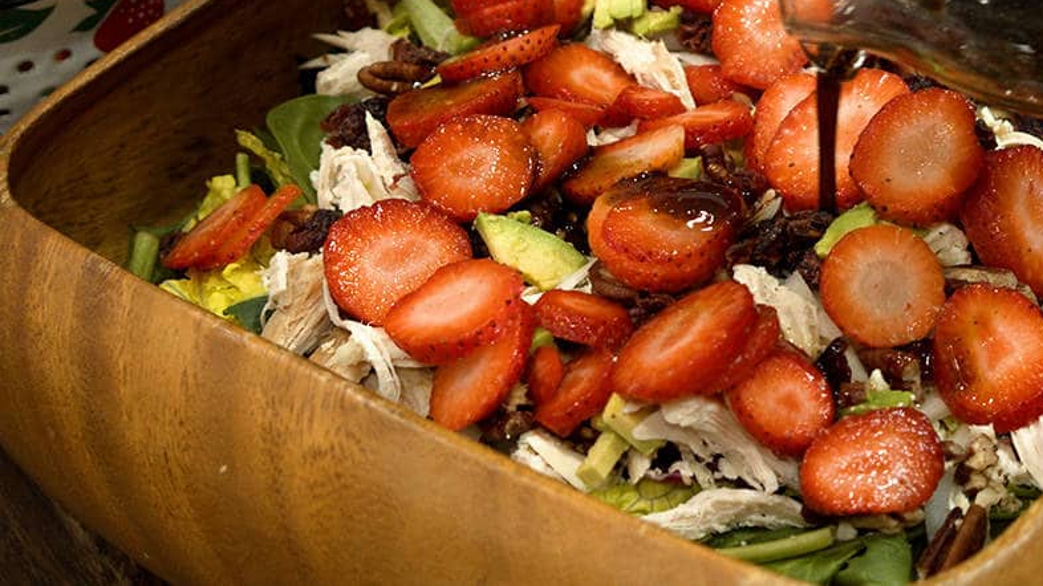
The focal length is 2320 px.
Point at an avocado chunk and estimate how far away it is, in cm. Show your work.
Position in the image: (528, 249)
Edges: (477, 220), (572, 273)
Apparent size = sqrt((572 - 477)^2 + (273 - 220)^2) = 109 px
Real size ≈ 2.8 cm
Depth = focal length * real size / apparent size = 2320 * 2.8 / 109 = 59.6 cm
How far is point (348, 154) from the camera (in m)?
0.626
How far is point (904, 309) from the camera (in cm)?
56.5
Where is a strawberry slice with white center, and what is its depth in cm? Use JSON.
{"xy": [1029, 219], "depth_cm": 58.1}
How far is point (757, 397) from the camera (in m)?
0.545
